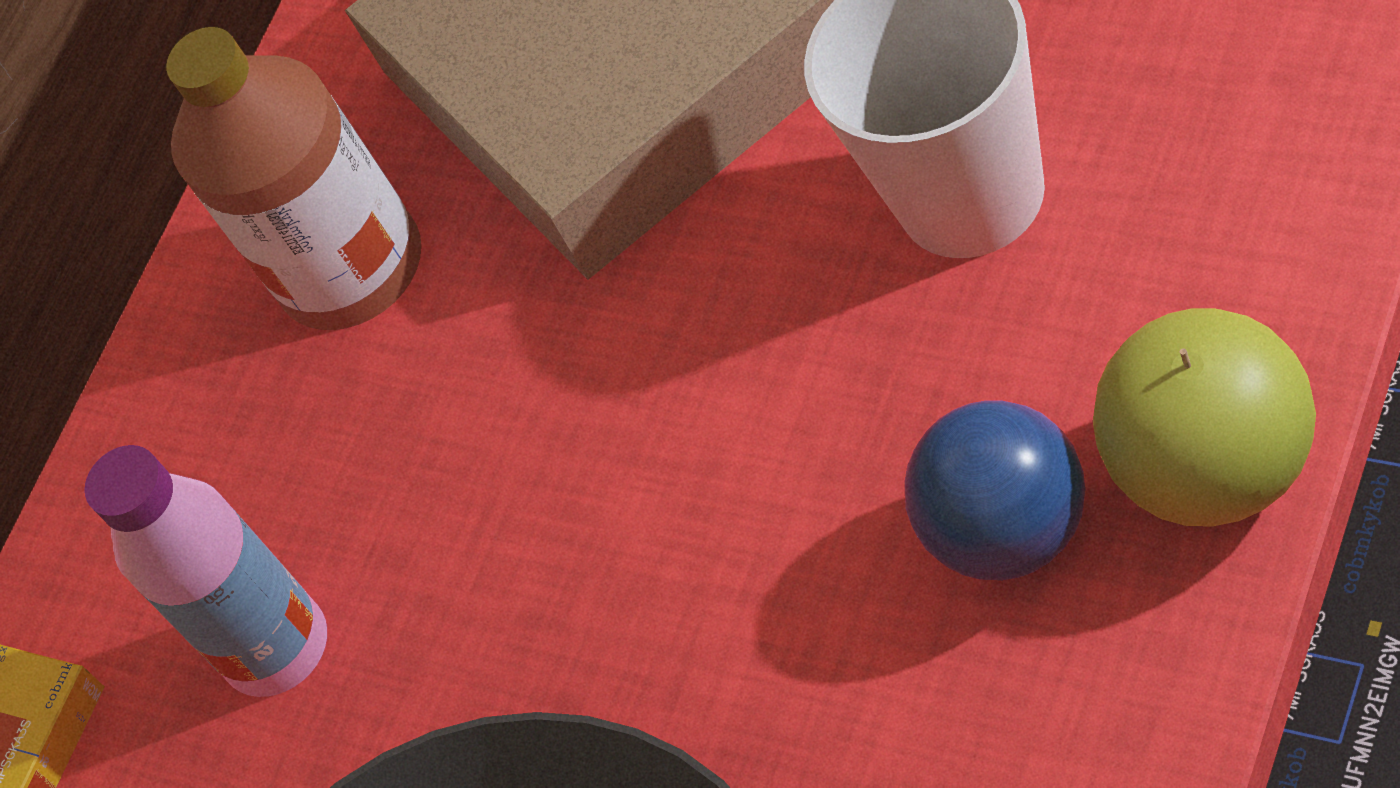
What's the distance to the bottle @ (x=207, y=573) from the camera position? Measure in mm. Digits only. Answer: 1154
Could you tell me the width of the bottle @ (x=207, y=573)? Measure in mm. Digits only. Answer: 47
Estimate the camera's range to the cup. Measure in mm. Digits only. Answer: 1245
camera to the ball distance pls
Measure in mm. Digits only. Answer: 1108
